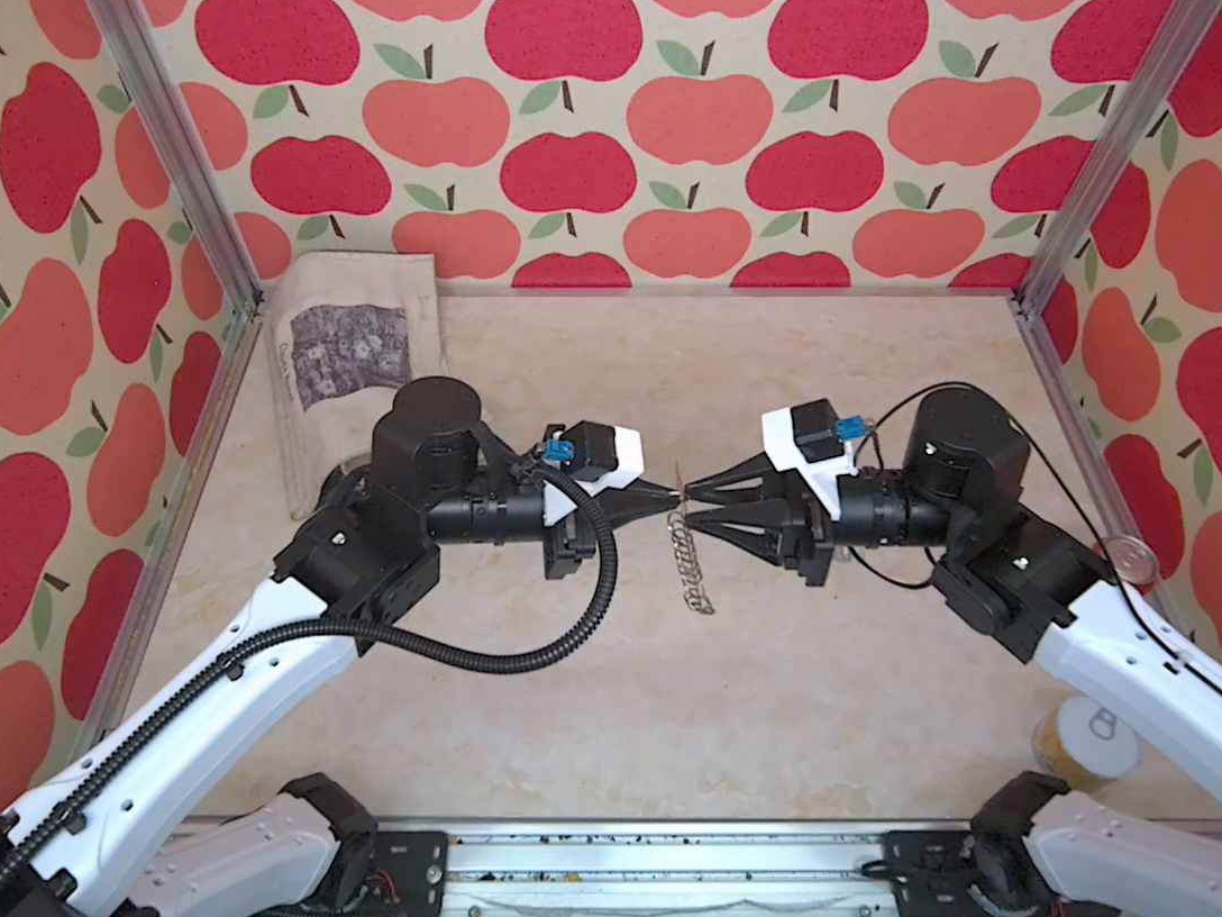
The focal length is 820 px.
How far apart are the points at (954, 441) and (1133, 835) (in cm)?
32.5
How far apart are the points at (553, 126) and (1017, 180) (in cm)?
63.5
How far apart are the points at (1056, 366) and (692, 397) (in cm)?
55.2
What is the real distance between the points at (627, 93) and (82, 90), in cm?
62.2
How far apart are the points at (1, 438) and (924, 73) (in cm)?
107.8
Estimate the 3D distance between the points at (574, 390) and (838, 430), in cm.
62.5
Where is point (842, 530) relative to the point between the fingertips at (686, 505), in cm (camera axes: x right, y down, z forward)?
10.7, 1.2, -3.7
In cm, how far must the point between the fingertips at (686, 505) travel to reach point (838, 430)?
14.2
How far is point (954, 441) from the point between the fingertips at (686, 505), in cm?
19.7
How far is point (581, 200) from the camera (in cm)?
116.4
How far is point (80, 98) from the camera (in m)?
0.904
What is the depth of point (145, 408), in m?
1.026
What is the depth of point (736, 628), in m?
0.910
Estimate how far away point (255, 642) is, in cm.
47.5
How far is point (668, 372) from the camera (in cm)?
115.3
